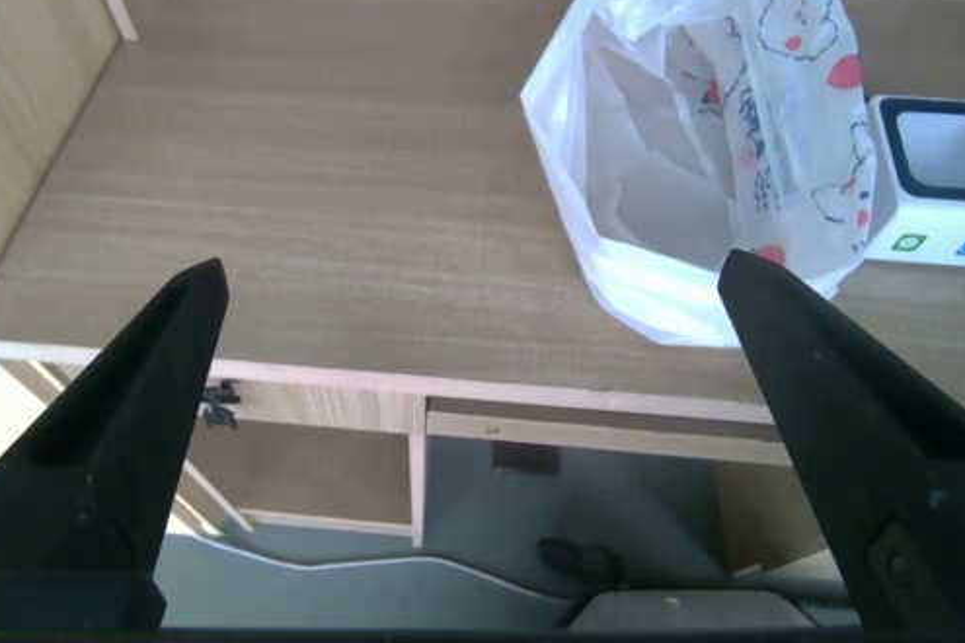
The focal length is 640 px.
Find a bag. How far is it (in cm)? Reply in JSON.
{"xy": [714, 137], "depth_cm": 51.9}
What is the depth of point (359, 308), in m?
0.436
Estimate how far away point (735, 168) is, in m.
0.495
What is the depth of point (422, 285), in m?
0.447
